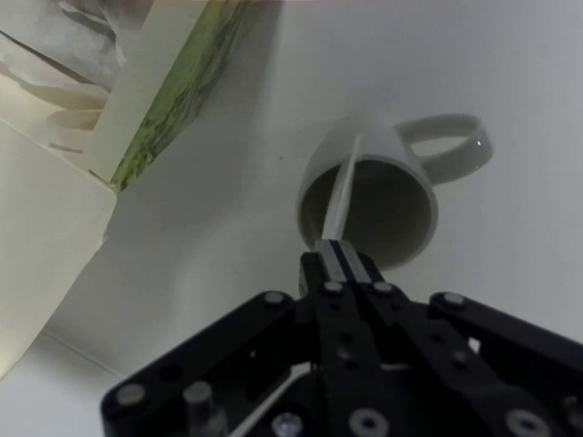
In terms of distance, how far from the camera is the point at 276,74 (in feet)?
1.003

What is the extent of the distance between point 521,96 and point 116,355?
0.472 meters

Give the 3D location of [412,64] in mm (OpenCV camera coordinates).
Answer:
(77, -98, 291)

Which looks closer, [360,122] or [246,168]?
[360,122]

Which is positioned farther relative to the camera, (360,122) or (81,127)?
(360,122)

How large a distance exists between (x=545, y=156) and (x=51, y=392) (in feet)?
1.994

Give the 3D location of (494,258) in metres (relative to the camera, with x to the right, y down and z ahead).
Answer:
(0.156, 0.031, 0.359)

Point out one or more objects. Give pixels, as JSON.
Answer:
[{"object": "tea bag", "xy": [340, 203]}]

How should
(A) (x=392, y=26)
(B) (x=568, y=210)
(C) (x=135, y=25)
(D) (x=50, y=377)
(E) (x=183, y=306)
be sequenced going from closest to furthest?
(C) (x=135, y=25)
(A) (x=392, y=26)
(B) (x=568, y=210)
(E) (x=183, y=306)
(D) (x=50, y=377)

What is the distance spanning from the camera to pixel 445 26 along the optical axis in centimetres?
27.7

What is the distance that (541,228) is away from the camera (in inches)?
13.39

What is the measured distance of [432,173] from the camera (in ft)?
0.775

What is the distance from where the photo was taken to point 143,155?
224 millimetres

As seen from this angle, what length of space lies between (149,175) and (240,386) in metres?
0.292

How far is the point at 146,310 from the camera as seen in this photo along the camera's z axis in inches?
17.98

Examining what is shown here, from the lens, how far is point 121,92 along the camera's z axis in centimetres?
19.1

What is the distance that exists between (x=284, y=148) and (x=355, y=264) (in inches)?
7.83

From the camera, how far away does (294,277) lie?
15.83 inches
